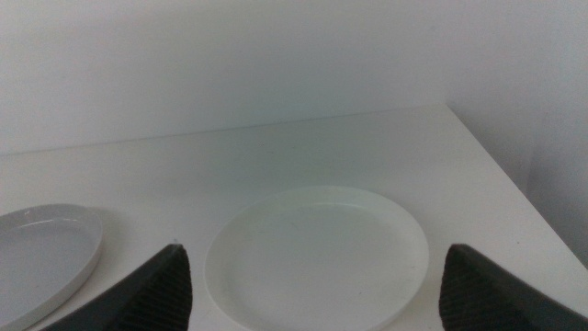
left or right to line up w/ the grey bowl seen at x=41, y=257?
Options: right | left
left
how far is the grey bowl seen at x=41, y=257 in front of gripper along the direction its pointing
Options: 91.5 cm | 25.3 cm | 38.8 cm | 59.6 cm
25.3 cm
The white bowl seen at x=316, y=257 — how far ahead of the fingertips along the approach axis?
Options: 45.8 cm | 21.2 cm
21.2 cm
